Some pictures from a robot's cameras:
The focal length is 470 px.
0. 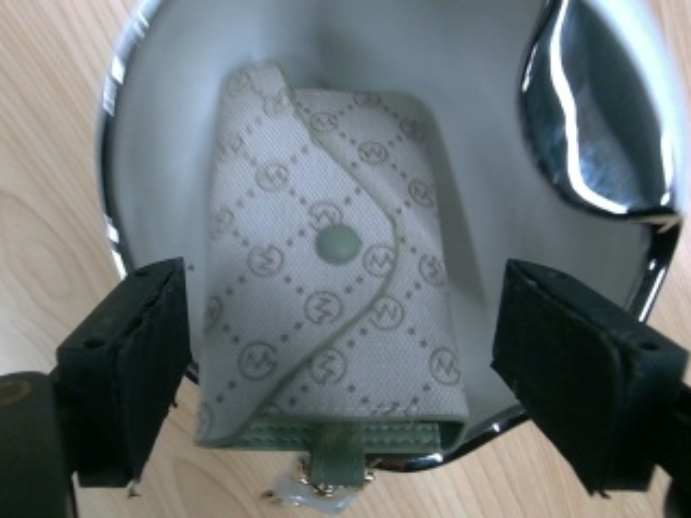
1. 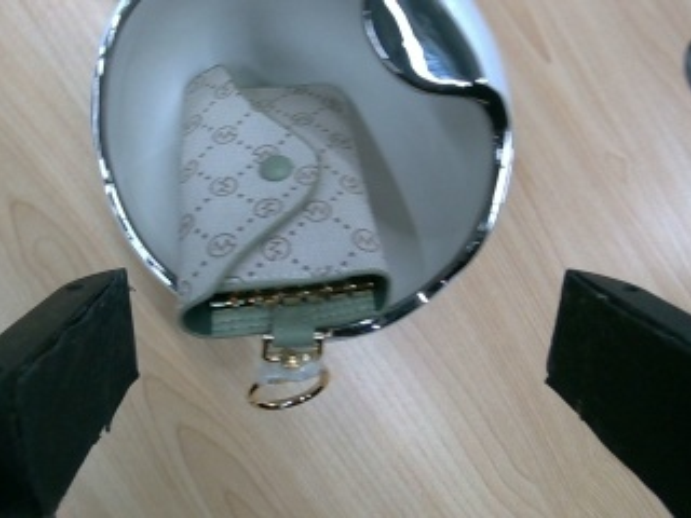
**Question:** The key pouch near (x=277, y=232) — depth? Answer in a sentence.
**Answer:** Relative to the camera, the key pouch near (x=277, y=232) sits at a depth of 13.8 cm.

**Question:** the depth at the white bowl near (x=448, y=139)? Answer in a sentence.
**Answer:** From the look of it, the white bowl near (x=448, y=139) is 14.7 cm from the camera.

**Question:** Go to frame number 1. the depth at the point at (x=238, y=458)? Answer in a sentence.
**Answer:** The distance between the lens and the point at (x=238, y=458) is 21.9 cm.

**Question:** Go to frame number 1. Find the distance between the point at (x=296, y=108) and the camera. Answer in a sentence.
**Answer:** Looking through the camera, the point at (x=296, y=108) is about 17.9 cm away.

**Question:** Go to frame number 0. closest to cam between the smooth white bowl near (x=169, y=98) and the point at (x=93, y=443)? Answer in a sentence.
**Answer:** Depth-wise, of the smooth white bowl near (x=169, y=98) and the point at (x=93, y=443), the nearer is the point at (x=93, y=443).

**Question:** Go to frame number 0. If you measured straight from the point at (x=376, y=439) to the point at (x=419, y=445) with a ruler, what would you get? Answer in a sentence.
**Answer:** The direct distance between the point at (x=376, y=439) and the point at (x=419, y=445) works out to 1.1 cm.

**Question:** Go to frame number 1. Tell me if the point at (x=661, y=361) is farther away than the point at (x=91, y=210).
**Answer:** no

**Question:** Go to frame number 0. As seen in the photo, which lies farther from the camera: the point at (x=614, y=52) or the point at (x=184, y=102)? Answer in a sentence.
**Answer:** Of the point at (x=614, y=52) and the point at (x=184, y=102), the one with the larger depth is the point at (x=184, y=102).

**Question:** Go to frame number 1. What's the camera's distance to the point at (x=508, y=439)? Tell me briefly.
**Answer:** The point at (x=508, y=439) sits 26.1 cm from the camera.

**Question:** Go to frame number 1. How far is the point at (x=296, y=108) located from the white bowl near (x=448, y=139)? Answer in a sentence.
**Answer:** The point at (x=296, y=108) and the white bowl near (x=448, y=139) are 6.3 cm apart.

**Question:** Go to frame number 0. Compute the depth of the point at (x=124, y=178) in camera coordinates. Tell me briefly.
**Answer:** The camera depth at the point at (x=124, y=178) is 10.4 cm.

